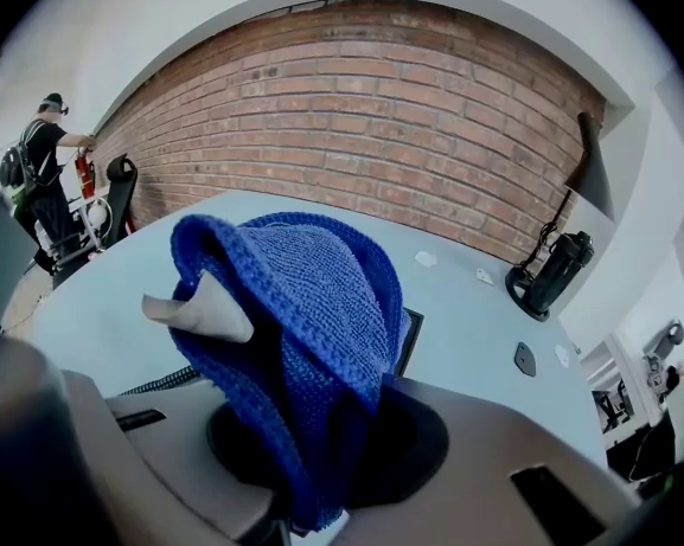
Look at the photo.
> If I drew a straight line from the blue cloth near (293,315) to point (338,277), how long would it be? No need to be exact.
1 in
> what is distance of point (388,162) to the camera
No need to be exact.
18 in
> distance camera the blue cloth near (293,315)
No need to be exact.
2 in
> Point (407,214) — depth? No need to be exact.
21 in
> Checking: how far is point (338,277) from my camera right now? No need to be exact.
3 in
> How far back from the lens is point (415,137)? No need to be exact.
16 in
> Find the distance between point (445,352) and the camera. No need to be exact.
9 in
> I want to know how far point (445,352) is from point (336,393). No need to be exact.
9 in
